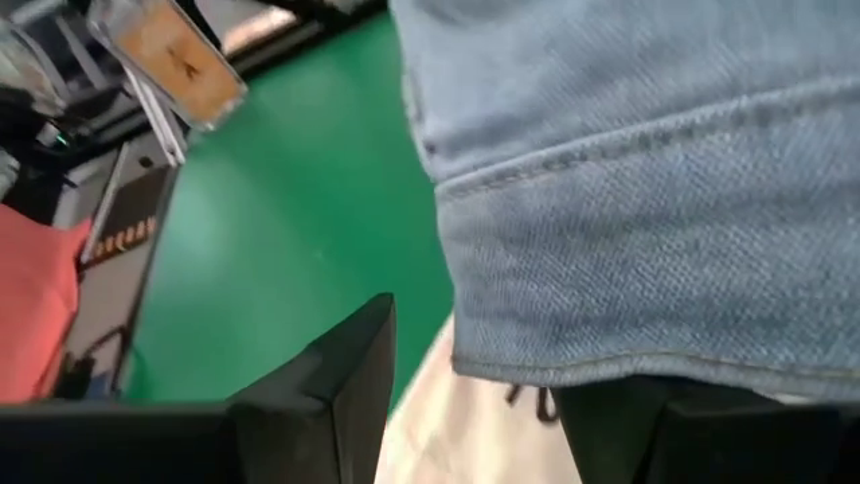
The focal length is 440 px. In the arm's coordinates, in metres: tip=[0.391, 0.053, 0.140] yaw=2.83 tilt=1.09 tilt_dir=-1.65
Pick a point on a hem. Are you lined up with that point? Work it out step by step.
Hem: at (565, 363)
Spot straight below the gripper: (565, 447)
Gap right in the picture ≈ 0.021 m
Gap up in the picture ≈ -0.020 m, after correcting for the viewing angle (in raw pixels, the point is above the landing spot)
Picture right, in the arm's axes = (cos(yaw), sin(yaw)) = (cos(2.83), sin(2.83)) = (-0.952, 0.307)
Picture up, in the arm's axes = (-sin(yaw), cos(yaw)) = (-0.307, -0.952)
Move = gap right × picture right + gap up × picture up = 0.021 × (-0.952, 0.307) + (-0.020) × (-0.307, -0.952) = (-0.014, 0.025) m
New position = tip + move = (0.391, 0.053) + (-0.014, 0.025) = (0.377, 0.078) m
Distance to move = √((-0.014)² + 0.025²) = 0.029 m
Lined up (within 0.02 m)? 0.029 ≥ 0.02, so no
